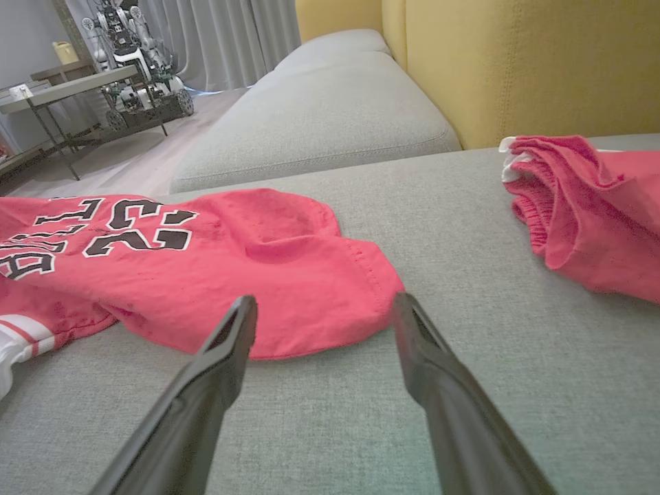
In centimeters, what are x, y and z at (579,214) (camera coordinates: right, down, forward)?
(12.9, -1.7, 18.0)

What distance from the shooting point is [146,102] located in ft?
8.47

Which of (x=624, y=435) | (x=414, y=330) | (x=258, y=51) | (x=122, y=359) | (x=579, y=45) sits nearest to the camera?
(x=414, y=330)

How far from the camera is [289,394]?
0.604ft

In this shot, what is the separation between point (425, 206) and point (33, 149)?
2.80 metres

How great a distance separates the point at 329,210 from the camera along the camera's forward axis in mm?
295

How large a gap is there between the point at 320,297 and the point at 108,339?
0.523 feet

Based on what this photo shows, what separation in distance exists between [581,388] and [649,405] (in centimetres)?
2.7

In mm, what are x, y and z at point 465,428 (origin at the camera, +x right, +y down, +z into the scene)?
(26, 35, 66)

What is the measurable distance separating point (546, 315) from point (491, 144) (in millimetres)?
426

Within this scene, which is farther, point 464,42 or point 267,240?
point 464,42

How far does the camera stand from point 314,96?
78.5cm

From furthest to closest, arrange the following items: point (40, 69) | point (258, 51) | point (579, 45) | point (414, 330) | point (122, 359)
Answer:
point (258, 51) > point (40, 69) > point (579, 45) > point (122, 359) > point (414, 330)

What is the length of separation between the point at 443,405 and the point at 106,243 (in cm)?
28.6

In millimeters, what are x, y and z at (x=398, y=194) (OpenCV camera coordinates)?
(65, -49, 329)

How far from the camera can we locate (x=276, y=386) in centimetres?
18.8

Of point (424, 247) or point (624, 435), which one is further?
point (424, 247)

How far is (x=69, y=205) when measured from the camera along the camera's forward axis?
0.31 meters

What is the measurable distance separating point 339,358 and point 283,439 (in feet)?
0.17

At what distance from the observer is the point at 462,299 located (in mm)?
213

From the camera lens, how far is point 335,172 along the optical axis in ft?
1.35

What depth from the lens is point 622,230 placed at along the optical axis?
17.8 centimetres
